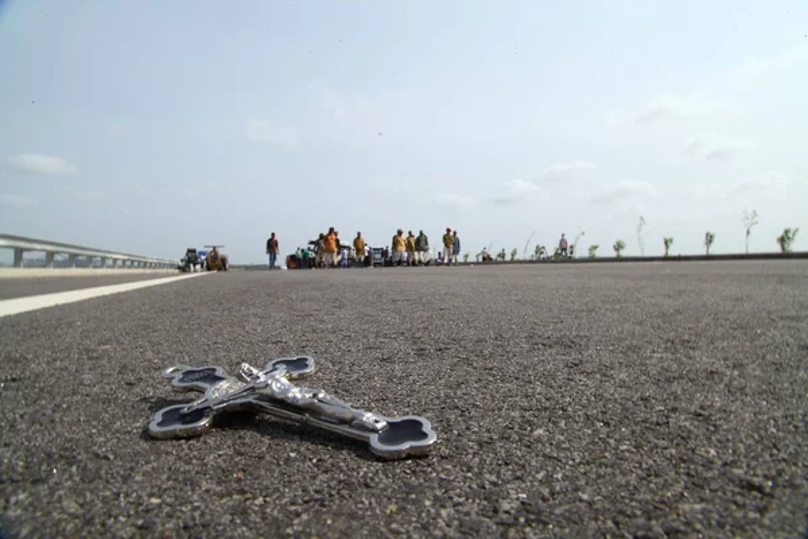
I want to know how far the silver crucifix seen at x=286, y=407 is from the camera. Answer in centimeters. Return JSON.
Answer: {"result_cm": 16.2}
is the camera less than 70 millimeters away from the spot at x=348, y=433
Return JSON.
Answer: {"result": false}
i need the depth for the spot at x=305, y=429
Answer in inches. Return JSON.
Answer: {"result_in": 6.4}
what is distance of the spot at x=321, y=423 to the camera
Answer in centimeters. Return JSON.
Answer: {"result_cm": 15.4}
